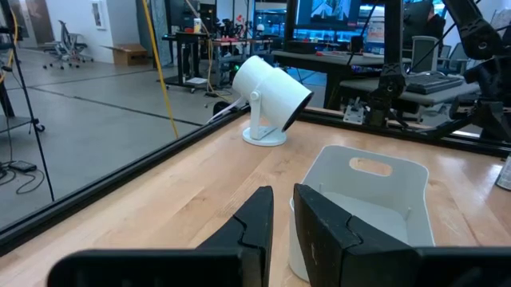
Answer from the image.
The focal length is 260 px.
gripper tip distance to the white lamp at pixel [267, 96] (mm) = 436
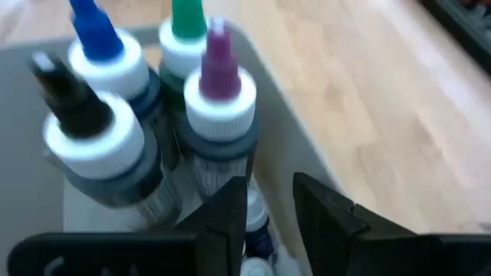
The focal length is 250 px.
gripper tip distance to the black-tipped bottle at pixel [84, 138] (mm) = 72
